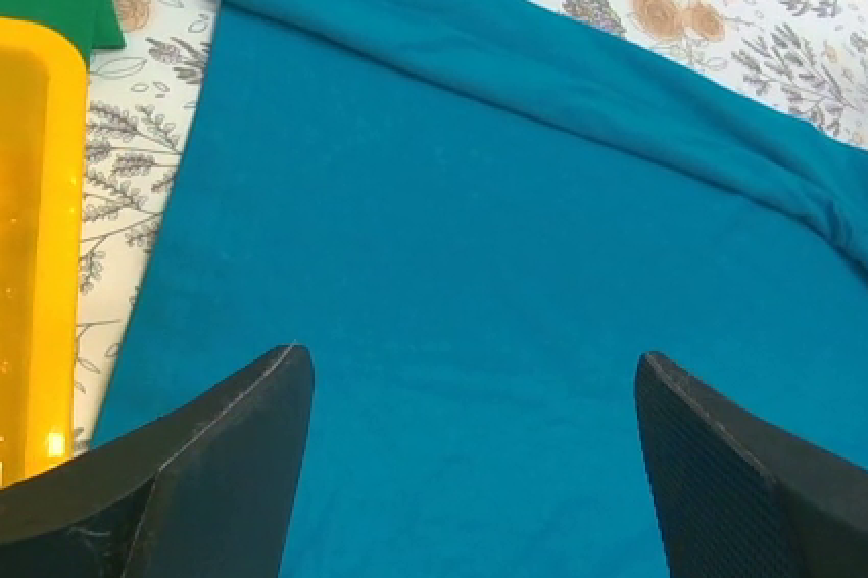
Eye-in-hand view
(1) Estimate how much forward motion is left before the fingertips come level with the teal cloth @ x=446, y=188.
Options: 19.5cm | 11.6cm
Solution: 19.5cm
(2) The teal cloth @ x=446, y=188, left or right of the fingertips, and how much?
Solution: 1.3cm left
